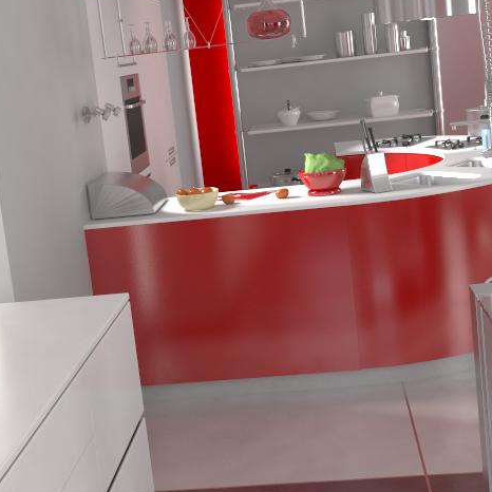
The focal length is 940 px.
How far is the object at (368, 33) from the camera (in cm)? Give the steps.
Opposite edges: (368, 12), (370, 54)
True span ≈ 33.9 cm
Apparent span = √((370 − 368)² + (54 − 12)²) = 42 px
Depth = focal length × true span / apparent span = 940 × 33.9 / 42 = 758.7 cm
